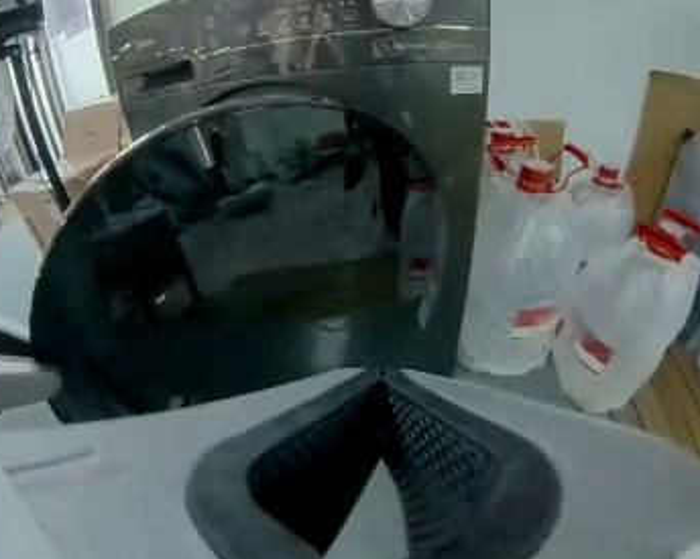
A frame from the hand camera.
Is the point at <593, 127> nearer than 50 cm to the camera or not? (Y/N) N
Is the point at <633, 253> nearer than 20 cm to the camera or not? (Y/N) N
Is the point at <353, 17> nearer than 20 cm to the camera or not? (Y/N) N
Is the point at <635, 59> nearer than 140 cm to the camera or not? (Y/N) Y
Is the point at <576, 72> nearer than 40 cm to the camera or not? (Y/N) N
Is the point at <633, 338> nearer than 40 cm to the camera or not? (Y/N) N
